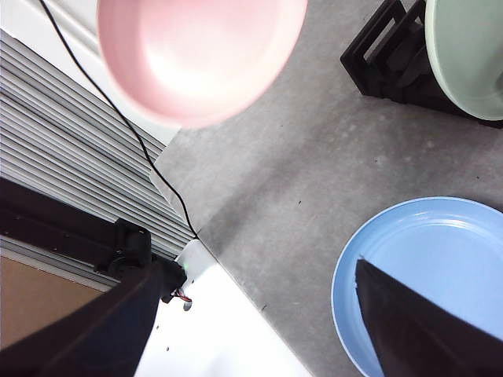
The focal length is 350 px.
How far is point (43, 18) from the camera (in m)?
1.205
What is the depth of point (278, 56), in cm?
29.3
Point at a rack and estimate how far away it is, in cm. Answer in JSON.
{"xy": [393, 55], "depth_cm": 50.0}
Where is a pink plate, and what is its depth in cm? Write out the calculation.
Location: (197, 55)
Edges: (106, 64), (284, 64)
Apparent size = 284 − 106 = 178 px
True size ≈ 15.7 cm
Distance from the camera = focal length × true size ÷ apparent size = 350 × 15.7 ÷ 178 = 30.9 cm
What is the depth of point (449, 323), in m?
0.080
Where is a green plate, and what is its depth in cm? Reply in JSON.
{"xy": [468, 55], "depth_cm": 34.6}
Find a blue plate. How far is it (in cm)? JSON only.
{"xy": [424, 275], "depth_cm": 36.1}
